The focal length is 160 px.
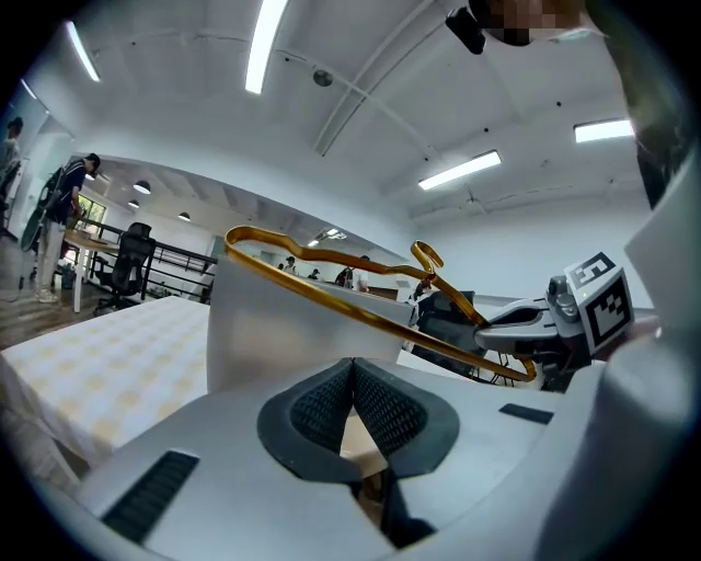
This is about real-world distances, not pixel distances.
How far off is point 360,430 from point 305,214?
3.47 meters

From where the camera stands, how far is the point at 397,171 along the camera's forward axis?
3255 millimetres

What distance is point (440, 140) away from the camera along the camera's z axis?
2.14 meters

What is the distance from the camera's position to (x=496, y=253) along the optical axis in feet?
9.26

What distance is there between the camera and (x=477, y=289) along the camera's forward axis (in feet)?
10.04

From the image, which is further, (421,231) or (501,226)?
(421,231)

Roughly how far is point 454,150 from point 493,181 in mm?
1017

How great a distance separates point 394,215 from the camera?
422.0 cm

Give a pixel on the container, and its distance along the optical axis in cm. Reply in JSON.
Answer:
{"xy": [273, 330], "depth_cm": 22.6}

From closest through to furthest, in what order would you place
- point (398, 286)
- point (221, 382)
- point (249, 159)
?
1. point (221, 382)
2. point (249, 159)
3. point (398, 286)

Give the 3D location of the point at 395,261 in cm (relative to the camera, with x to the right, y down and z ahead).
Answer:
(130.9, -55.3, 485.9)

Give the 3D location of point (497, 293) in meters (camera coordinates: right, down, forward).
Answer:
(2.926, 0.270, 2.701)

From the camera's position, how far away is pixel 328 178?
127.57 inches

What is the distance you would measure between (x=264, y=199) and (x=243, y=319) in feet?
11.21

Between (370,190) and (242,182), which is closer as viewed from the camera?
(242,182)

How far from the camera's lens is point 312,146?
292.9cm

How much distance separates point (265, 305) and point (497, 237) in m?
4.29

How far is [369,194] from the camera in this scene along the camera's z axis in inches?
148.94
